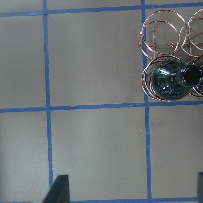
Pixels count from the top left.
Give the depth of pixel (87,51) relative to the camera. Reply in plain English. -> That's 52.3 centimeters.
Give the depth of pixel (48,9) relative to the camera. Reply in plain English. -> That's 52.9 centimeters.
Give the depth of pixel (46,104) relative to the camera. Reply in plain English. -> That's 53.7 centimeters.
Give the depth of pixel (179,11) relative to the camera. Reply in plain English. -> That's 49.8 centimeters.
